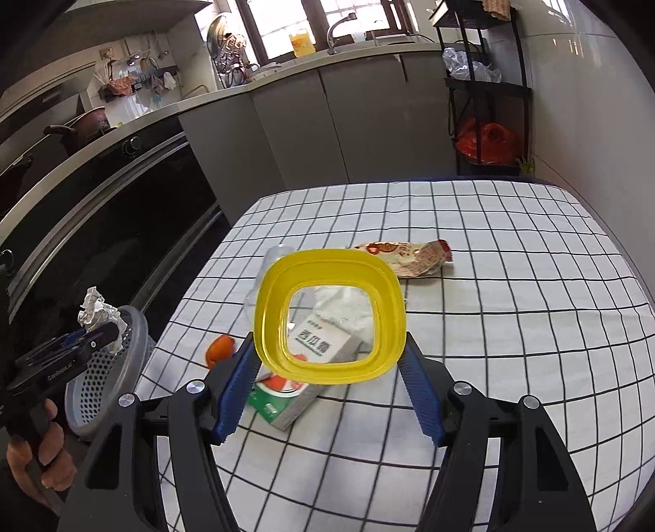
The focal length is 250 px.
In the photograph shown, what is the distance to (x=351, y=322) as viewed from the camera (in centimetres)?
21.3

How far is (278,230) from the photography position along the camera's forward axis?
1.390ft

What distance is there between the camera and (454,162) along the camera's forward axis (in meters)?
0.964

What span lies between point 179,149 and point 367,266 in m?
0.823

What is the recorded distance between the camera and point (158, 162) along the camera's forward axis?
568 mm

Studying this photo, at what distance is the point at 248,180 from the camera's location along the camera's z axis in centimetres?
99.9

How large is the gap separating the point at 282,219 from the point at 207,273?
0.549 feet

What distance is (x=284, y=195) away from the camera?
50.6cm

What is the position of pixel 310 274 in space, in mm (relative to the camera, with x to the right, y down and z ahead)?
(-10, -3, 138)

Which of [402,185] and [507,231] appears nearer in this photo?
[507,231]

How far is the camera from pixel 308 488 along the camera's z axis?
5.61 inches

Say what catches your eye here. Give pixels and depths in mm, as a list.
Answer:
- yellow lid (330, 317): 220 mm

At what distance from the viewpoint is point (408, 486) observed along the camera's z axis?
0.417 ft

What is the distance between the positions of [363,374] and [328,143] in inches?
46.77

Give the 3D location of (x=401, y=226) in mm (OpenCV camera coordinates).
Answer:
(103, -76, 341)

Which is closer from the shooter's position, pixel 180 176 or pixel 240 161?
pixel 180 176

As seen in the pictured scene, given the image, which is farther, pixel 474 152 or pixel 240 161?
pixel 240 161

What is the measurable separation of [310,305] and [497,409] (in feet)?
0.764
